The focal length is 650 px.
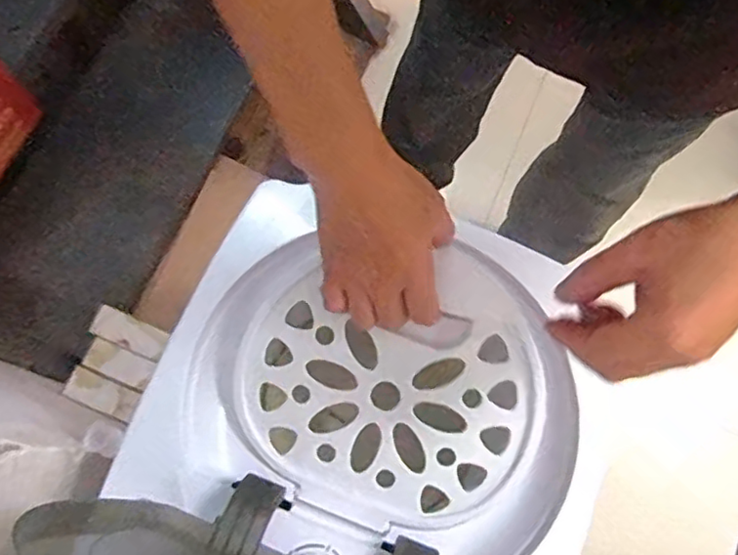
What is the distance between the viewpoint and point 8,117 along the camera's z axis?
0.675 metres

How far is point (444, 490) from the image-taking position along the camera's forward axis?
0.504 m

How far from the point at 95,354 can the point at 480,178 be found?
0.755m

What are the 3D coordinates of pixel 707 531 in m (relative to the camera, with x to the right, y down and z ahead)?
(0.556, 0.416, 1.060)

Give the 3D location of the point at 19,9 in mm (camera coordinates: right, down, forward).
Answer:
(-410, -314, 756)

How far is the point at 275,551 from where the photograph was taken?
18.15 inches

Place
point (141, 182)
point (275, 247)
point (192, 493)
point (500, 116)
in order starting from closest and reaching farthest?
1. point (192, 493)
2. point (275, 247)
3. point (141, 182)
4. point (500, 116)

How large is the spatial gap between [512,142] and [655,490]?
26.12 inches

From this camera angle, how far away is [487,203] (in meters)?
1.231

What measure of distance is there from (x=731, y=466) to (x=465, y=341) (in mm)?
855

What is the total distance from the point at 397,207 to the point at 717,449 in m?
0.953

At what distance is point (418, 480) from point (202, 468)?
0.168 meters

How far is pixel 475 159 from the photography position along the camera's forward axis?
1211mm

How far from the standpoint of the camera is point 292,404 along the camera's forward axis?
511mm

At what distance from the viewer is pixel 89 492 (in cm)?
51.8

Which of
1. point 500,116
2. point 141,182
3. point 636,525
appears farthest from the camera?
point 500,116

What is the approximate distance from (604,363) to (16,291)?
0.799 m

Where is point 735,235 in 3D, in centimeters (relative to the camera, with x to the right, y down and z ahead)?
(19.2, -2.2, 33.7)

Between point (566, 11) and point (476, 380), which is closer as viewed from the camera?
point (476, 380)

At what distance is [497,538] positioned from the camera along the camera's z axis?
490mm

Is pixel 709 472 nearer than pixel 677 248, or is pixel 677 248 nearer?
pixel 677 248

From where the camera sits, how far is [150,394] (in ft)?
1.635

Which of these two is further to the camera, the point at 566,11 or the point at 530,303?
the point at 566,11
